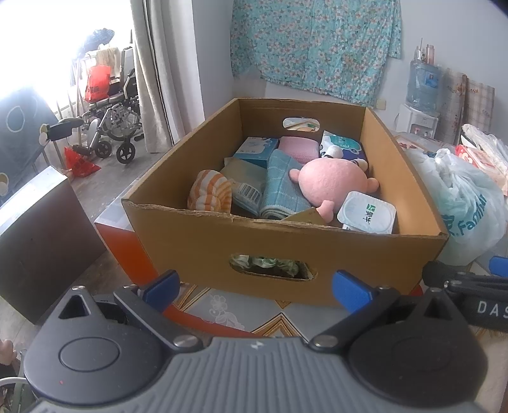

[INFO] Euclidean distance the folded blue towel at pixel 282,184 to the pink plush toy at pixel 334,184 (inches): 2.6
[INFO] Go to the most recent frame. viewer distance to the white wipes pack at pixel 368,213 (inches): 9.3
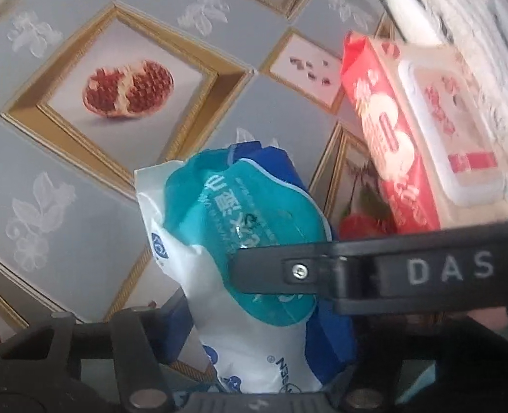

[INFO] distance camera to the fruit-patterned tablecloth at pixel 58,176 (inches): 7.9
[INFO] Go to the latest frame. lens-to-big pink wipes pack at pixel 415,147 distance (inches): 8.6
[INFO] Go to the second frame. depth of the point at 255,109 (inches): 10.0
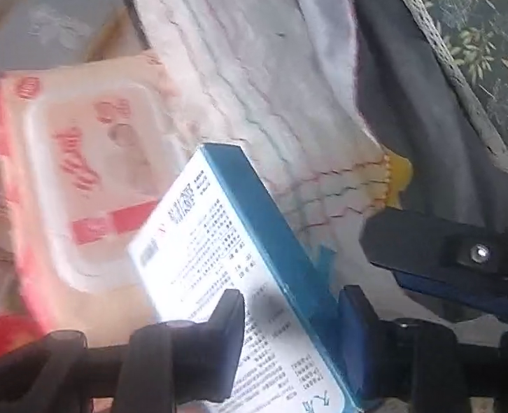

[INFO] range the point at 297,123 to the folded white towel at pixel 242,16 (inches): 3.2
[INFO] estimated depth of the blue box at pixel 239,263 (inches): 6.1
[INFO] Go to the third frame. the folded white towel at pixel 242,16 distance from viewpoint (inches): 12.1
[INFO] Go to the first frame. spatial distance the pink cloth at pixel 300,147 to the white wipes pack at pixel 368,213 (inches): 9.7
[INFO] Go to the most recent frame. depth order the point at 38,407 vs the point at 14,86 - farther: point at 14,86
